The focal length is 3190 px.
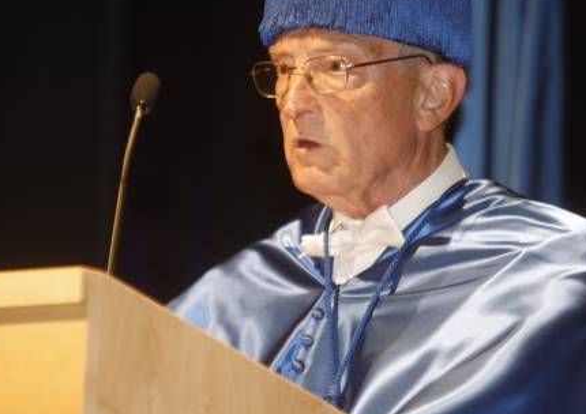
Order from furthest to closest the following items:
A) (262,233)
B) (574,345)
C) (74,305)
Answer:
(262,233), (574,345), (74,305)

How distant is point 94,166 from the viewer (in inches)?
364

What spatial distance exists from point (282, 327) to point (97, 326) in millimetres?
3501

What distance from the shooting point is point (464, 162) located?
843cm

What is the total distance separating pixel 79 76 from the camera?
9358mm

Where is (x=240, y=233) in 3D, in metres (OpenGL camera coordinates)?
(-0.15, -0.08, -9.12)

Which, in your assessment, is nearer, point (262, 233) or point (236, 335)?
point (236, 335)

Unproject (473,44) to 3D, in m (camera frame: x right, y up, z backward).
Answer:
(0.45, 0.41, -8.05)

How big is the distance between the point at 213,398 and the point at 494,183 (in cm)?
309

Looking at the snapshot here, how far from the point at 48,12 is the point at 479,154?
1645 mm

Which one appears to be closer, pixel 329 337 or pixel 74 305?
pixel 74 305

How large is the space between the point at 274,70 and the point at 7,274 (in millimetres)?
3554

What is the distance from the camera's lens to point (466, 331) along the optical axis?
6.44 m

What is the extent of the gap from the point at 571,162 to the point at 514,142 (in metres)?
0.16

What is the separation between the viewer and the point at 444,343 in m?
6.43

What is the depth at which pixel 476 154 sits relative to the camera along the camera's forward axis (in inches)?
332

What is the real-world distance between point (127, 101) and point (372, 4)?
7.53 feet

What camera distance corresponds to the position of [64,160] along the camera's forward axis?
9319 mm

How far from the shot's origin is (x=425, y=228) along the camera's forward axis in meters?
7.08

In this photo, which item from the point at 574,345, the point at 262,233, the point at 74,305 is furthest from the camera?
the point at 262,233

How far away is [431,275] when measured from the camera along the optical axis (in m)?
6.83

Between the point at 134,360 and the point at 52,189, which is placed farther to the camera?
the point at 52,189

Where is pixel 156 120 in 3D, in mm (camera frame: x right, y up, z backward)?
(-399, 252, -9284)
